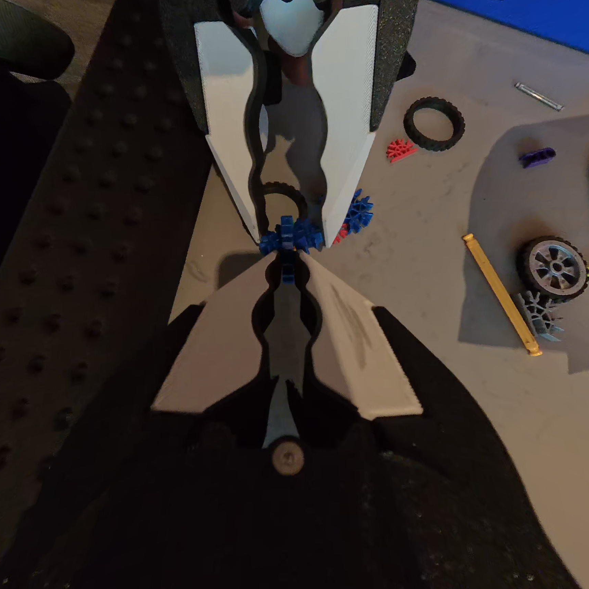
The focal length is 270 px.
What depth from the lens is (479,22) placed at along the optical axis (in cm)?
23.3

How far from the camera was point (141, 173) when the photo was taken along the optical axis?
6.42 inches

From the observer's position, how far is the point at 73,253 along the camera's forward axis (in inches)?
6.03

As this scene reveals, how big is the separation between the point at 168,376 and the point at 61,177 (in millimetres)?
170

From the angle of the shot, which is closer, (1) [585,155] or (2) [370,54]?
(2) [370,54]

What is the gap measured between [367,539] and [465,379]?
16.3 cm

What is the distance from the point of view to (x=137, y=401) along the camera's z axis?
6.6 centimetres

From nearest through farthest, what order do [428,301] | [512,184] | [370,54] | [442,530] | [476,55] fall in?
[442,530], [370,54], [428,301], [512,184], [476,55]

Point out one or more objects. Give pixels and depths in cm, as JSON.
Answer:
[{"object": "loose blue connector", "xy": [360, 210], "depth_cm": 18.5}, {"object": "red connector", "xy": [400, 149], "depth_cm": 20.0}, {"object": "grey-rimmed wheel", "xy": [553, 270], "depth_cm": 18.6}, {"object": "grey connector", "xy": [541, 316], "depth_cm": 17.9}, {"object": "blue bin", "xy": [530, 8], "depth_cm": 21.6}, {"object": "snowflake connector", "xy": [305, 235], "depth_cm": 15.4}]

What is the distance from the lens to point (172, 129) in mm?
169

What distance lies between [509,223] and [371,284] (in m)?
0.114

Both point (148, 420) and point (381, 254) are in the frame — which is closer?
point (148, 420)

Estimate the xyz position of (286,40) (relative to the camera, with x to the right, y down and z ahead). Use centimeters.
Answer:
(-0.4, -11.9, 12.2)

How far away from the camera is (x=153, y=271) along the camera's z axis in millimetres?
156

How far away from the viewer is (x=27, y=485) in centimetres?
13.1

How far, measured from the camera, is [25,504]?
130mm

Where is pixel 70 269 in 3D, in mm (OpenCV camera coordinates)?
(-126, -15, 151)

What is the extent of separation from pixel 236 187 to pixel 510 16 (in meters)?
0.293
